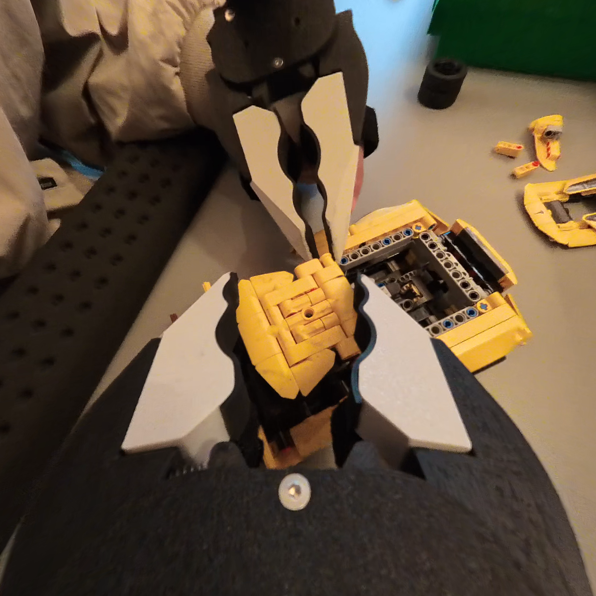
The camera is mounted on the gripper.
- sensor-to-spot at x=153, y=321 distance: 0.21 m
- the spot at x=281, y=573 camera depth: 0.04 m
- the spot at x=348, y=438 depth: 0.15 m
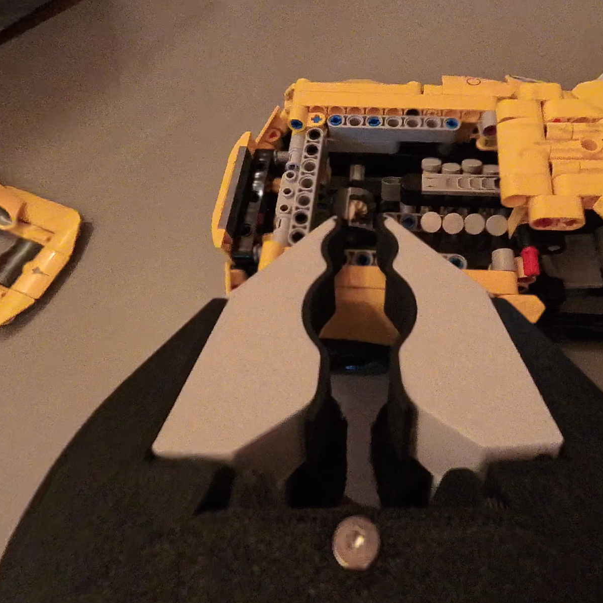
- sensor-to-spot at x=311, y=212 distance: 0.15 m
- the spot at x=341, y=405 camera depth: 0.17 m
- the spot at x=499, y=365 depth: 0.07 m
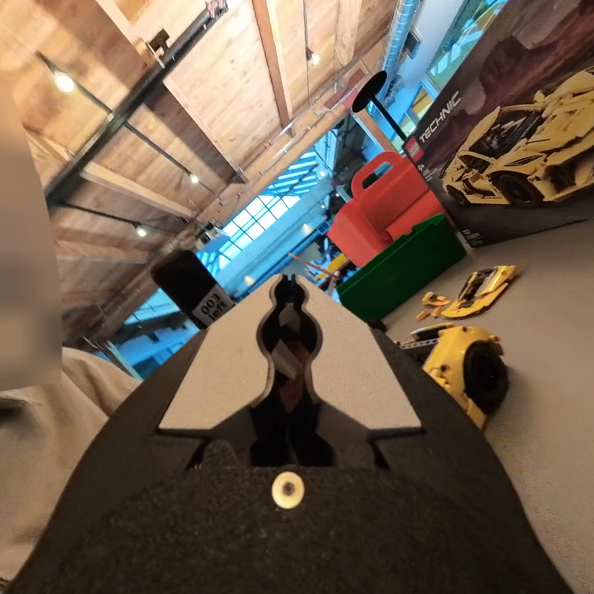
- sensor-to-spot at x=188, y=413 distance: 0.07 m
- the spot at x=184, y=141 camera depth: 3.79 m
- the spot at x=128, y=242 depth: 4.77 m
